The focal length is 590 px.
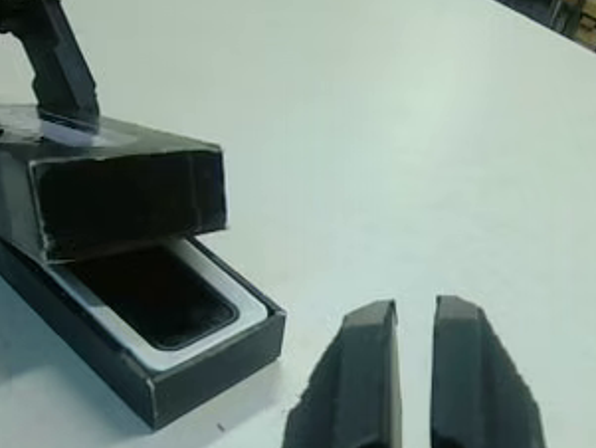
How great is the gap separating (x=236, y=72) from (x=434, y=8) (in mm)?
286

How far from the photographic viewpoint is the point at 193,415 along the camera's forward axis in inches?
6.95

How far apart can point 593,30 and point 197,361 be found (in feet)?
9.724

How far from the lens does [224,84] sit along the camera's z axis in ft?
1.210

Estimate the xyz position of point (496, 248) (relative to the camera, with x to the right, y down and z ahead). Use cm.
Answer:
(9.5, 1.0, 27.8)

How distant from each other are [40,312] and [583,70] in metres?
0.511

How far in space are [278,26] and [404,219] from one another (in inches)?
9.07

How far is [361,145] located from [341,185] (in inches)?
1.86

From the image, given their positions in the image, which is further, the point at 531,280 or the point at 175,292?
the point at 531,280

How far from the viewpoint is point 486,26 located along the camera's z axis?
22.94 inches

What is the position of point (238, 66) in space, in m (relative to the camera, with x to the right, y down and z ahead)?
(-0.033, -0.093, 0.395)

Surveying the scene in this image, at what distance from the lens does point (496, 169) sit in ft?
1.134

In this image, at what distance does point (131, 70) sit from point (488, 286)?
0.749 ft

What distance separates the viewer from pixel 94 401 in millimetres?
177

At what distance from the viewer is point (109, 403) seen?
6.97 inches

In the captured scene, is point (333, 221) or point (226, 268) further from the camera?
point (333, 221)

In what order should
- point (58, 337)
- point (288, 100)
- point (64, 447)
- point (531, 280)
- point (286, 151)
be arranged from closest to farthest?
point (64, 447) < point (58, 337) < point (531, 280) < point (286, 151) < point (288, 100)

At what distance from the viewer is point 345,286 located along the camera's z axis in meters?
0.237

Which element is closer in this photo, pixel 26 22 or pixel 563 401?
pixel 563 401

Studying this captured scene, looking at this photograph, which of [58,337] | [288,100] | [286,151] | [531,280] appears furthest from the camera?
[288,100]

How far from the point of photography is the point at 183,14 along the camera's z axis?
0.444 metres

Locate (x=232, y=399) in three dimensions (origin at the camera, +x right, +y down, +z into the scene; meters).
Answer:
(-0.021, 0.054, 0.183)

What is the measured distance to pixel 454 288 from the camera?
0.809ft
